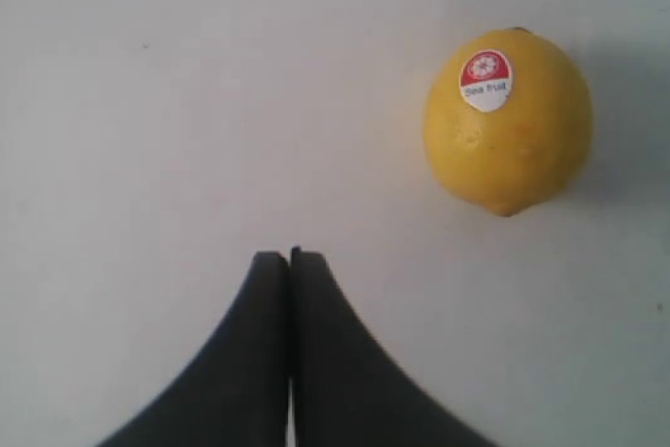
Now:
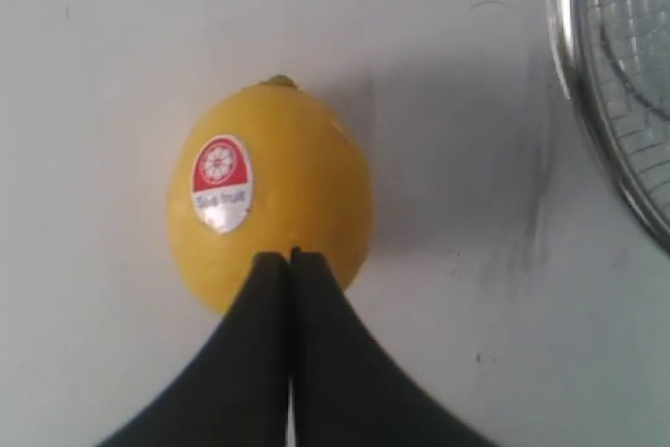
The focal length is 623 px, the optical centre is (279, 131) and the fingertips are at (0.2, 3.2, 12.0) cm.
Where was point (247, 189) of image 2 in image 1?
[508, 82]
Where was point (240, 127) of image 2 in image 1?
[499, 45]
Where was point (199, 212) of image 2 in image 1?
[467, 99]
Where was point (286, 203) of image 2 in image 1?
[537, 94]
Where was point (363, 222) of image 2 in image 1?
[587, 130]
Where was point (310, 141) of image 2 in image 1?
[554, 58]
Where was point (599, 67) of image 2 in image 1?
out of view
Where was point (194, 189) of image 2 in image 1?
[463, 84]
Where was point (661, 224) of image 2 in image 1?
out of view
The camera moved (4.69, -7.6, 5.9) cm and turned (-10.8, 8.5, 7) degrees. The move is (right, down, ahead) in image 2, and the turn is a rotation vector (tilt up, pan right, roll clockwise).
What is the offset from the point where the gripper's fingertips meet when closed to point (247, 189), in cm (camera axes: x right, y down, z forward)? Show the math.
In image 1: (508, 82)
Lens distortion: small
Corrected for the turn = (508, 82) rotated by (10.8, -8.5, -7) degrees = (399, -57)
Parallax in y = -57 - 189 = -246 px
Pixels from centre = -57 - 131 = -188 px
Depth = (focal length * move down - pixels from centre * move ahead) / parallax = (623 * (-7.6) - (-188) * 5.9) / (-246) = (-4734.8 - (-1109.2)) / (-246) = -3625.6 / (-246) = 14.7 cm
Right of the camera = (x - centre x) * depth / focal length = (247 - 279) * 14.7 / 623 = -0.8 cm
Down from the camera = (y - centre y) * depth / focal length = (189 - 131) * 14.7 / 623 = 1.4 cm
From the fingertips = (right, down, depth) - fingertips = (-0.8, 1.4, 14.7) - (0.2, 3.2, 12.0) = (-1.0, -1.8, 2.7) cm
Is that point where the fingertips would close? no
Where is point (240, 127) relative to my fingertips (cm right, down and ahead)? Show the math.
In image 1: (499, 45)
Lens distortion: small
Corrected for the turn = (499, 45) rotated by (10.8, -8.5, -7) degrees = (388, -95)
Parallax in y = -95 - 127 = -222 px
Pixels from centre = -95 - 131 = -226 px
Depth = (focal length * move down - pixels from centre * move ahead) / parallax = (623 * (-7.6) - (-226) * 5.9) / (-222) = (-4734.8 - (-1333.4)) / (-222) = -3401.4 / (-222) = 15.3 cm
Right of the camera = (x - centre x) * depth / focal length = (240 - 279) * 15.3 / 623 = -1.0 cm
Down from the camera = (y - centre y) * depth / focal length = (127 - 131) * 15.3 / 623 = -0.1 cm
From the fingertips = (right, down, depth) - fingertips = (-1.0, -0.1, 15.3) - (0.2, 3.2, 12.0) = (-1.2, -3.3, 3.3) cm
Is that point where the fingertips would close? no
